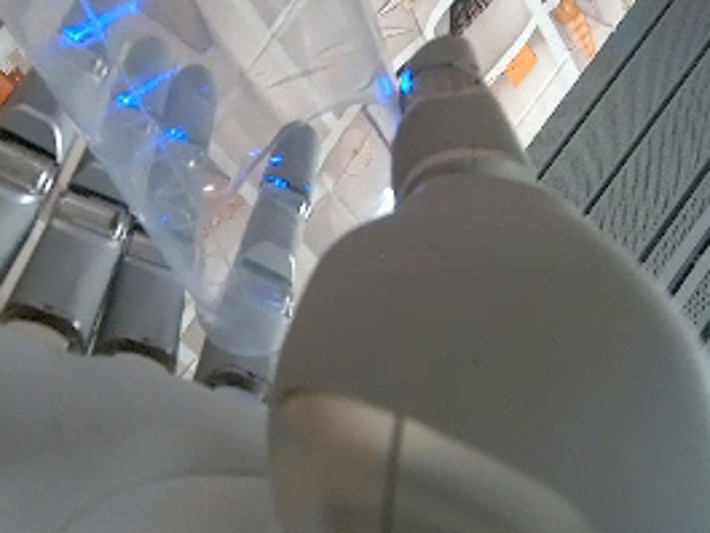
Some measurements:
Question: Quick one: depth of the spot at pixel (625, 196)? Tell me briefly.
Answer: Around 1.72 metres.

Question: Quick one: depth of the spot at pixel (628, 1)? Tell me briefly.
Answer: Around 1.04 metres.

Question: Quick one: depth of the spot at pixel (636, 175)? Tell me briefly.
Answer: Around 1.75 metres.

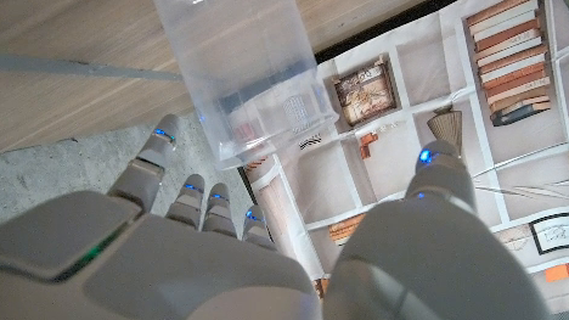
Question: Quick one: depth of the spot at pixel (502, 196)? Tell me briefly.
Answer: Around 0.71 metres.

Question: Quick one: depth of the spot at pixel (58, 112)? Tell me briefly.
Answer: Around 0.27 metres.

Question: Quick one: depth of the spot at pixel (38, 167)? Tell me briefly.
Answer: Around 0.36 metres.

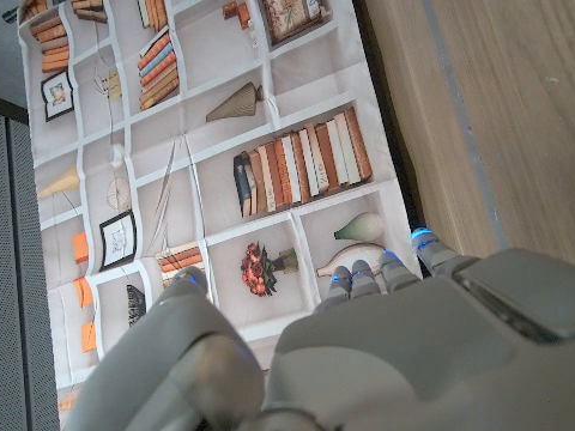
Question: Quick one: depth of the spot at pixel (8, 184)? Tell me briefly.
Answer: Around 1.21 metres.

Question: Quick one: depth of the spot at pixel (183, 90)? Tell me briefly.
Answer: Around 0.62 metres.

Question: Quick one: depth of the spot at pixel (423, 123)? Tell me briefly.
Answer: Around 0.36 metres.

